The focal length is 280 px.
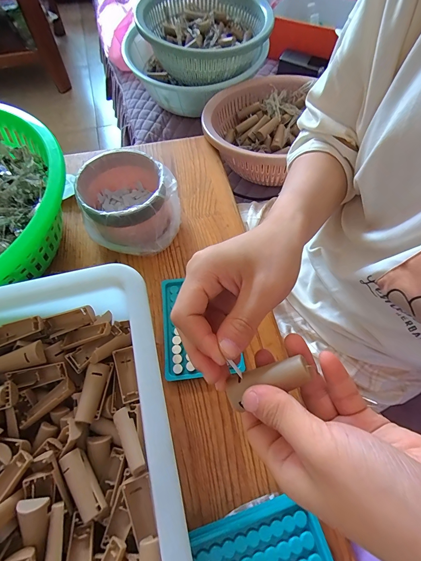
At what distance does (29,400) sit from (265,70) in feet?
2.890

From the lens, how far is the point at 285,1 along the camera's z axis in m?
0.736

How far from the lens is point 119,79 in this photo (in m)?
0.803

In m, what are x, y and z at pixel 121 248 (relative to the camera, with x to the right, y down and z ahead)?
(-0.126, -0.046, 0.394)

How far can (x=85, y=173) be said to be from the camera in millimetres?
382

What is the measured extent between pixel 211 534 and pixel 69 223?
0.426 meters

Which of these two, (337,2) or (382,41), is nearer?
(382,41)

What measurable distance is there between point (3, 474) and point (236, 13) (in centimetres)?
89.5

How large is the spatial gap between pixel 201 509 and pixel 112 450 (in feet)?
0.382

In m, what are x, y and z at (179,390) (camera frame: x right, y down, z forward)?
(-0.037, 0.129, 0.327)

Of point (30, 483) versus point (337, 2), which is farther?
point (337, 2)

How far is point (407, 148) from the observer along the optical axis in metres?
0.200

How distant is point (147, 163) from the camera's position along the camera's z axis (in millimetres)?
410

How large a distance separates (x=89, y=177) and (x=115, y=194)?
0.047 metres

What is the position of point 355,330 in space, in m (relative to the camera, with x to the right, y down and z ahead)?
(0.171, 0.058, 0.328)

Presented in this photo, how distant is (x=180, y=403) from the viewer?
32.2 centimetres

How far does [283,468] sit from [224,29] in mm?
820

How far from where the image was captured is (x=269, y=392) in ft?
0.500

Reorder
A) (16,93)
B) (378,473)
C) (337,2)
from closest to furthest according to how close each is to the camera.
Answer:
(378,473) → (337,2) → (16,93)

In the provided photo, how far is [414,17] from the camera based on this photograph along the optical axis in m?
0.183

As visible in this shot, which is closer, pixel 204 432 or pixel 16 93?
pixel 204 432

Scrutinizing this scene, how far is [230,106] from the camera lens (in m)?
0.582

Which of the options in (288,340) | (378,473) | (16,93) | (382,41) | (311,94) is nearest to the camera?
(378,473)
